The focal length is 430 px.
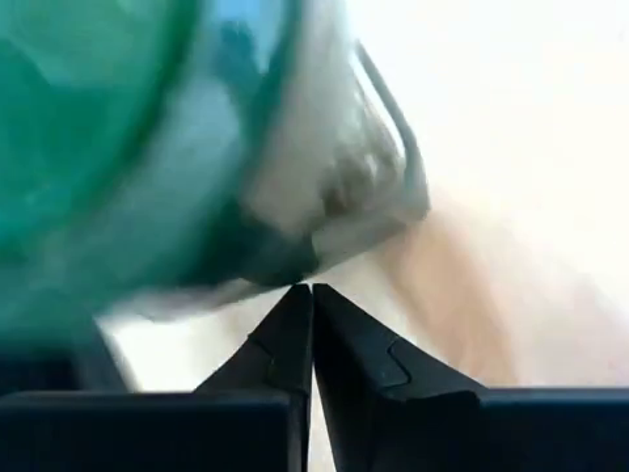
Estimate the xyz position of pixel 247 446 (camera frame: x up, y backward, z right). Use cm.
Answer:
(-1.8, -3.6, -0.6)

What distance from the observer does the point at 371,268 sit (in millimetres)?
127

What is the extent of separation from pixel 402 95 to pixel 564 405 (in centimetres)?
10.3

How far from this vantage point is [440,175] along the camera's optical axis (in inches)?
4.78

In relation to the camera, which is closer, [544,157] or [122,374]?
[544,157]

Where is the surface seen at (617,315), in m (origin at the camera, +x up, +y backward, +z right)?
(-0.020, -0.110, 0.074)

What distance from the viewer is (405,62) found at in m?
0.124

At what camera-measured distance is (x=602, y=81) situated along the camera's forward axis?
0.111m

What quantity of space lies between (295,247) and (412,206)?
0.035 meters

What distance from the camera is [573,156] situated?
113mm

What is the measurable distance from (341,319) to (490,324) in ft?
0.181

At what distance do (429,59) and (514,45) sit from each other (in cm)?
2.1

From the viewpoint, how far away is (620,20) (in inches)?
4.33

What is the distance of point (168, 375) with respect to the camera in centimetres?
14.7

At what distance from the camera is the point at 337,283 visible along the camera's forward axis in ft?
0.427

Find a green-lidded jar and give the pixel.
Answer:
(33, 131)

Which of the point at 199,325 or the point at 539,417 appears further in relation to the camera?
the point at 199,325
